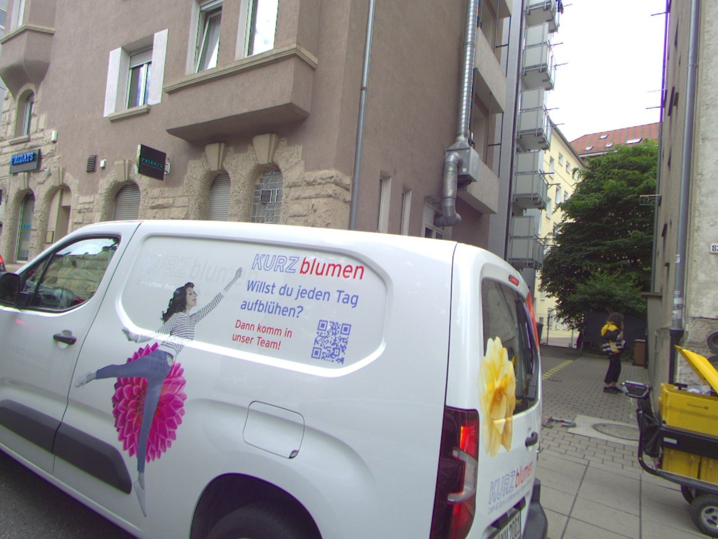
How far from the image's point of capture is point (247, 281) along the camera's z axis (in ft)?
6.77

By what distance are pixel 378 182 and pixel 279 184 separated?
1.96 meters

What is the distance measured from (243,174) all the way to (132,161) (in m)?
4.12

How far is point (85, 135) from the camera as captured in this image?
41.2ft

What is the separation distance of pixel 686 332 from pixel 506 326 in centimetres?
458

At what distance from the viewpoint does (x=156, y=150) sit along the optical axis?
419 inches

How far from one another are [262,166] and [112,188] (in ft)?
17.7

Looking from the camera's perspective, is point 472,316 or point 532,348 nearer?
point 472,316

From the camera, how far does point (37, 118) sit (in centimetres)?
1432

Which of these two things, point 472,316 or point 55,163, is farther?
point 55,163

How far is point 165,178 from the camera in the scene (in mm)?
10349

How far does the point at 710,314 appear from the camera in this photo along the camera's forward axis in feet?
15.7

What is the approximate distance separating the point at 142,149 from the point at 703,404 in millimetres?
10509

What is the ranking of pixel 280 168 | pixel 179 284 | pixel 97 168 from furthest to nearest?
pixel 97 168 → pixel 280 168 → pixel 179 284

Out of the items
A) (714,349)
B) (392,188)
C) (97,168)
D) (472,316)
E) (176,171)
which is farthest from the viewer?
(97,168)

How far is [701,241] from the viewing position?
4.86 meters

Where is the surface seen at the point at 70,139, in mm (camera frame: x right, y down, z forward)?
(-8390, -3624, 13026)

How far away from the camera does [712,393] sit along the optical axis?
3.98m

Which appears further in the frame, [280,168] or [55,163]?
[55,163]

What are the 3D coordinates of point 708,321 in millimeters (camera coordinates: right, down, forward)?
(3768, 537, 4731)

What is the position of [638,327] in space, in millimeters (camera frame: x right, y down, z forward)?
(11130, 2228, 17488)

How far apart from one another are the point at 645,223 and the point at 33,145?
2480 cm

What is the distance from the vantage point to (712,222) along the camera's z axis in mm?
4830
